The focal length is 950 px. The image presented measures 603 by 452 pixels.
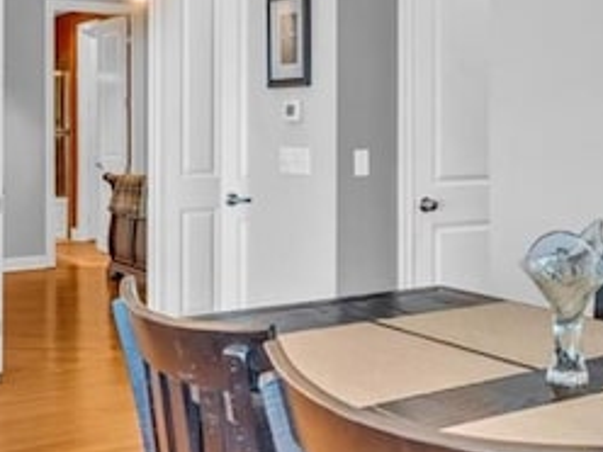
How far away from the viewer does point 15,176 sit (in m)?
8.23

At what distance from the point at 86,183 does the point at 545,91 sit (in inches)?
309

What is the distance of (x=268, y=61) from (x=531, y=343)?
2.50 m

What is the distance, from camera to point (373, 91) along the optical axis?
3.70 metres

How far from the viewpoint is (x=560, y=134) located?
105 inches

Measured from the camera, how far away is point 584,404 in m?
1.41

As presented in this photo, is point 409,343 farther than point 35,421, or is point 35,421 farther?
point 35,421

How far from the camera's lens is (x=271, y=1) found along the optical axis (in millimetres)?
4008

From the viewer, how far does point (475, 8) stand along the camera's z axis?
12.8ft

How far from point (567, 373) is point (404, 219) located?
228cm

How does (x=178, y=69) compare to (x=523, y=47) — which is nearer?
(x=523, y=47)

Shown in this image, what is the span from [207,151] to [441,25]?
177cm

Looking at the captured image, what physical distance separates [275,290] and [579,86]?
6.03 ft

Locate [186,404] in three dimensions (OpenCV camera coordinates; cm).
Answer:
(-16, 26, 145)

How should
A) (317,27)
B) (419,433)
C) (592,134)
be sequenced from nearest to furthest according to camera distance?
(419,433)
(592,134)
(317,27)

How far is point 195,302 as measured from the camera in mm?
5240

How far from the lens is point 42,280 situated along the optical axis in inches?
303

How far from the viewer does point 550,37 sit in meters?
2.67

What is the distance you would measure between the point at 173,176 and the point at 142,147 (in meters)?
3.39

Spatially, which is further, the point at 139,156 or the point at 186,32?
the point at 139,156

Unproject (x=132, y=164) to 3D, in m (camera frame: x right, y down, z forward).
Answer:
(-1.44, -0.56, 8.58)

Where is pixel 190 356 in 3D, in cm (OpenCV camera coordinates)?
(-14, 17, 135)

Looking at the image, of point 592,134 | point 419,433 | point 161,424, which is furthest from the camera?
point 592,134
